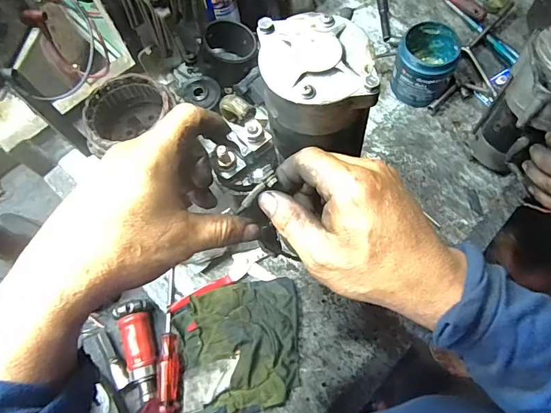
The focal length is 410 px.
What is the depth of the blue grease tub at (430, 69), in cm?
65.8
